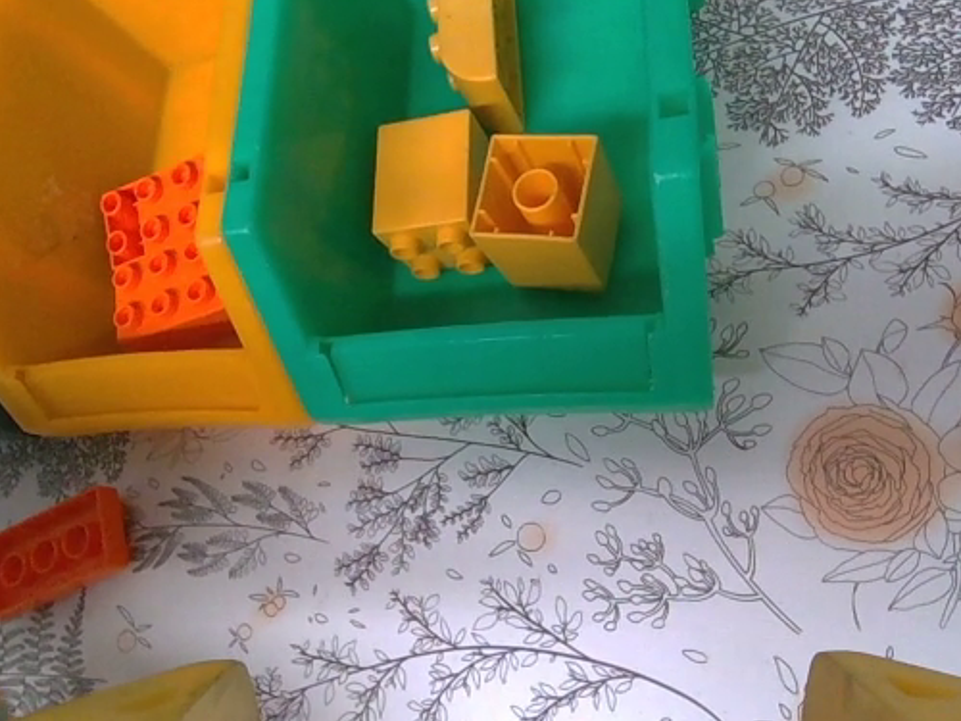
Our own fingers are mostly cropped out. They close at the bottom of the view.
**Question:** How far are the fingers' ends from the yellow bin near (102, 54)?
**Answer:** Roughly 12in

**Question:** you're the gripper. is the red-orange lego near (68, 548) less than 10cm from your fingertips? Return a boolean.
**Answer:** False

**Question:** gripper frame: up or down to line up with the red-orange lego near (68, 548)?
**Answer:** Down

